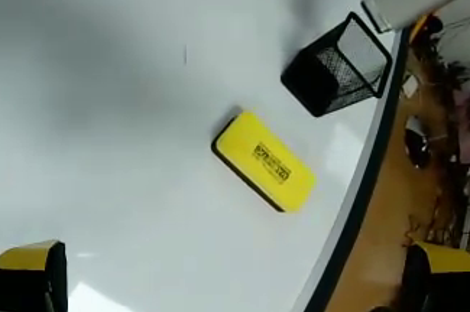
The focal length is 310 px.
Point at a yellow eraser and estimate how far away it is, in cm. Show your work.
Location: (248, 146)
Edges: (247, 183), (284, 145)
Size in the image = sqrt((284 - 247)^2 + (183 - 145)^2) = 53 px
Actual size: about 5.4 cm
Distance = focal length * actual size / size in the image = 310 * 5.4 / 53 = 31.6 cm
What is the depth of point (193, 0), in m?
0.335
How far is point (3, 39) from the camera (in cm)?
22.5
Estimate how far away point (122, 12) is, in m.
0.291
